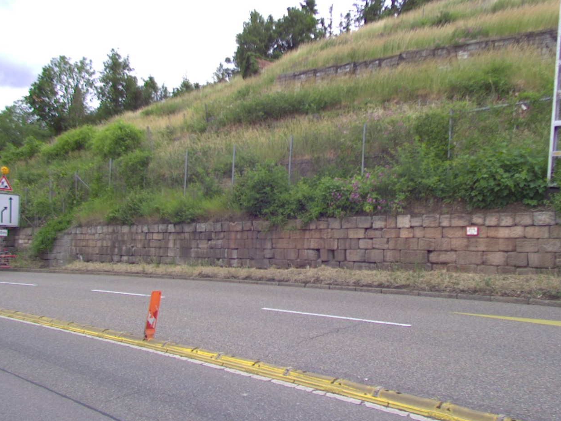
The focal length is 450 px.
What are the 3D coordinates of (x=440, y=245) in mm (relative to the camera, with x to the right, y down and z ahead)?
(3769, 792, 10639)

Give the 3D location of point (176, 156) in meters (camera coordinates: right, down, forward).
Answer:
(-4.60, -2.33, 20.06)

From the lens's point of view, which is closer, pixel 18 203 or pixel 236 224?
pixel 236 224

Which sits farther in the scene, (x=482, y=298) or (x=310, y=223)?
(x=310, y=223)

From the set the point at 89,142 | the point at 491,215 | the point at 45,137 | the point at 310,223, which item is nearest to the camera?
the point at 491,215

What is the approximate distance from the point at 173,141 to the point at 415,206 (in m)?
16.8

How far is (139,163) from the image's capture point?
19.0 metres

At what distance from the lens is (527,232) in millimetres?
9563

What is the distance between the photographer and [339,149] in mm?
14926

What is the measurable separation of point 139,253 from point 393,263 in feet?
33.2

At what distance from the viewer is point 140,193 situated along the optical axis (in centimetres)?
1789

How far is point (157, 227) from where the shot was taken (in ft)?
54.6

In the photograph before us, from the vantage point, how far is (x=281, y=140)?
14.7 meters

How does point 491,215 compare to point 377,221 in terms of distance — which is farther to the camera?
point 377,221

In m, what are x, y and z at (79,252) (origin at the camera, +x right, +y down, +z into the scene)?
(-8.71, 1.78, 19.33)

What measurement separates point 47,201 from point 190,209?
11.3 meters

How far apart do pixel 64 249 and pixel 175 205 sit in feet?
23.7

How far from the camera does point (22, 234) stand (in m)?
22.5

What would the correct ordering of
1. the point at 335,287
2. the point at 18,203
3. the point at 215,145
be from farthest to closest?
1. the point at 18,203
2. the point at 215,145
3. the point at 335,287

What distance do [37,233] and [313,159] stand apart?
1450cm

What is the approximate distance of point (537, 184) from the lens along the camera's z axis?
32.4 ft

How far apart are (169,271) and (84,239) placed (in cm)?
554

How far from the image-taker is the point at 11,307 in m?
10.0
